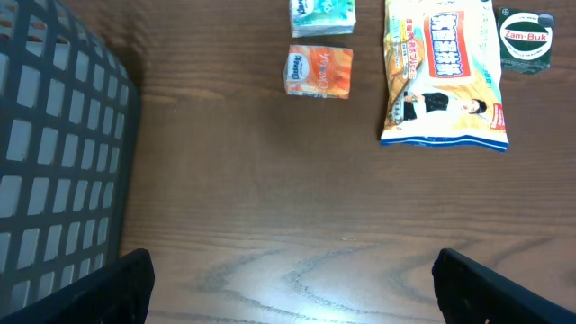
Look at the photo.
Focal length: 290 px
To crop the mint-green packet at (x=320, y=17) out of this picture while leaving the small dark green packet at (x=525, y=26) in, which edge, right or left, should the crop come from?
left
If the mint-green packet at (x=320, y=17) drifted to the right in the image, would it gain clearance from the small dark green packet at (x=525, y=26)?
no
